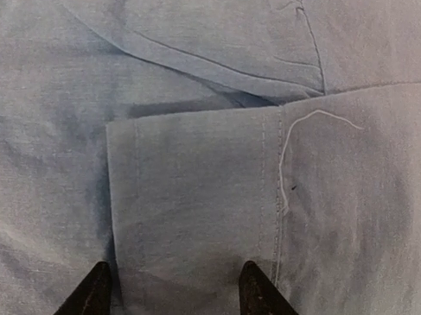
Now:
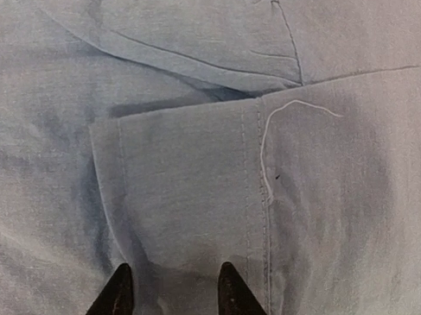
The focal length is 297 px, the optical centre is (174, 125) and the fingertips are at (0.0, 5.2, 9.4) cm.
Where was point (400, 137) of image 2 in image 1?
[419, 152]
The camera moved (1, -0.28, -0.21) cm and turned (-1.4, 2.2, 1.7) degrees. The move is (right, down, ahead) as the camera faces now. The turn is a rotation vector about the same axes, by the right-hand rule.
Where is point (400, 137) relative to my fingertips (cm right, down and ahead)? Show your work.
In image 1: (419, 152)
Lens distortion: too large to triangulate
Depth ≈ 12.5 cm
Right of the camera ≈ 11.9 cm
Down from the camera ≈ 0.6 cm
From the fingertips = (right, down, depth) − fingertips = (11.9, 0.6, 12.5) − (0.0, 5.2, 9.4) = (11.9, -4.6, 3.1) cm
Between the fingers? no
